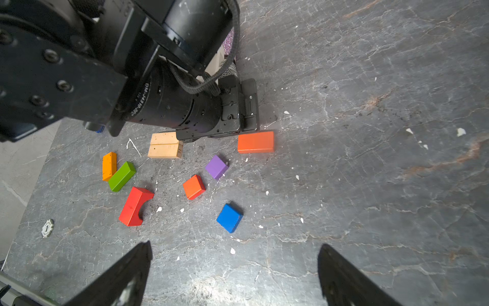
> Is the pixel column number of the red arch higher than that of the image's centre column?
no
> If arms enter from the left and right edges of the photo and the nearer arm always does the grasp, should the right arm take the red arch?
no
